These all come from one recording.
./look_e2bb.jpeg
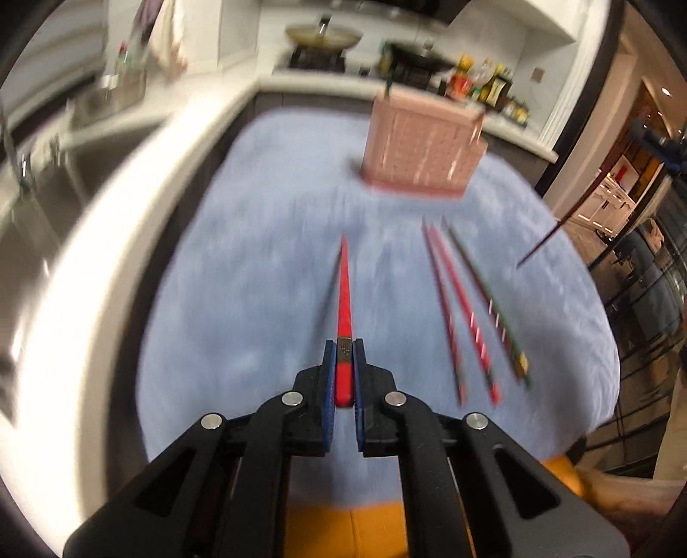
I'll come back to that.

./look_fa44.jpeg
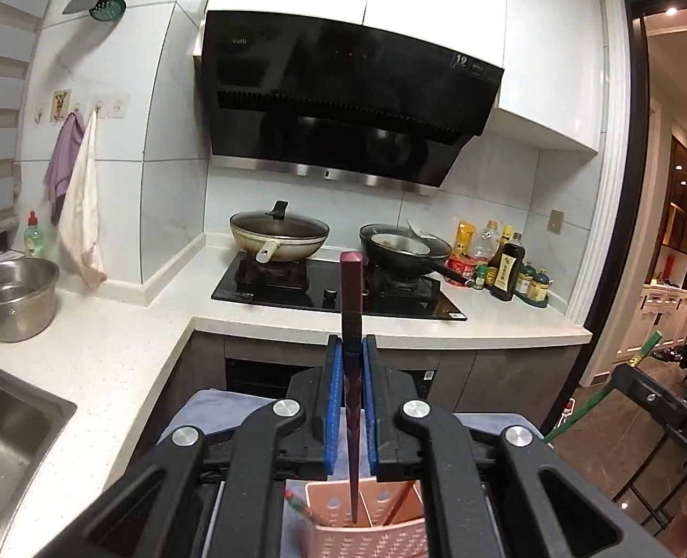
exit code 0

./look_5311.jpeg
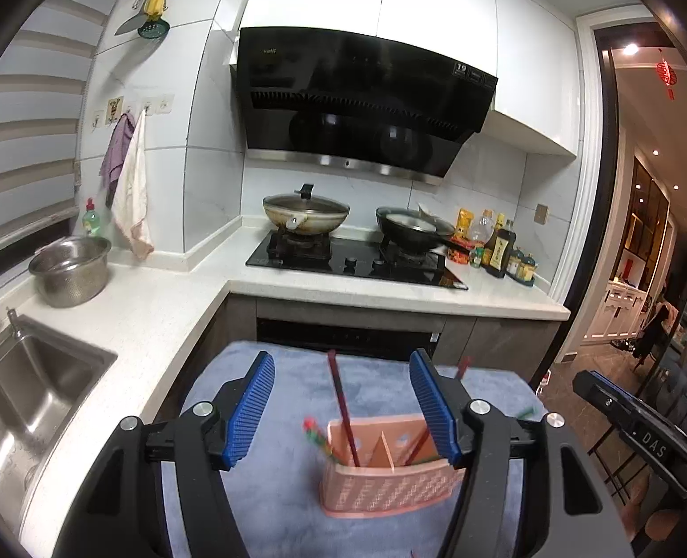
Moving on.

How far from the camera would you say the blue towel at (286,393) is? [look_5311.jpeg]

about 45.0 cm

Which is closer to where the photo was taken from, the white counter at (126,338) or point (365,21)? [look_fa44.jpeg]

the white counter at (126,338)

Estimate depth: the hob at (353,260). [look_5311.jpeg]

about 89.7 cm

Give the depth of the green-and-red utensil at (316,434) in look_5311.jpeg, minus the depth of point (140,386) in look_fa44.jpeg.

-31.7 cm

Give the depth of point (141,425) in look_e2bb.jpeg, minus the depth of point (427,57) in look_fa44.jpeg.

-60.6 cm

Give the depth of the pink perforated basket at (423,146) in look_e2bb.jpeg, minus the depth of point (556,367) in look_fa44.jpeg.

-68.8 cm

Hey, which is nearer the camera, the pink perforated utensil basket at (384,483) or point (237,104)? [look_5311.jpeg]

the pink perforated utensil basket at (384,483)

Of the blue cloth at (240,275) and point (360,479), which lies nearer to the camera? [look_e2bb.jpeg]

point (360,479)

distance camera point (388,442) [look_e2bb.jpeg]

about 6.1 cm

